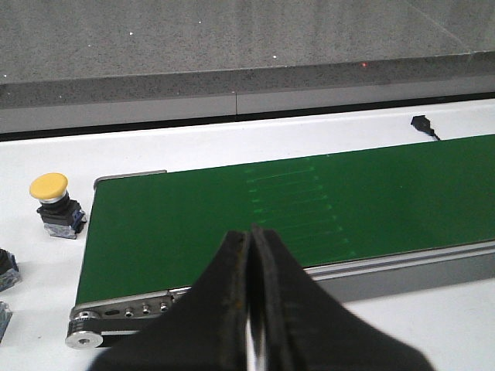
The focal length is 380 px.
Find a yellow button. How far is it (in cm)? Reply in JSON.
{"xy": [50, 185], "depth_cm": 40.9}
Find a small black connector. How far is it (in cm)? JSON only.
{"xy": [420, 123], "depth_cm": 60.3}
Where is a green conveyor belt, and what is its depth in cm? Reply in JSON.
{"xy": [390, 200], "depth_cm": 40.0}
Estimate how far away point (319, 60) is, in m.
0.578
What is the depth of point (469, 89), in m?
0.664
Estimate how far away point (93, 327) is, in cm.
29.9
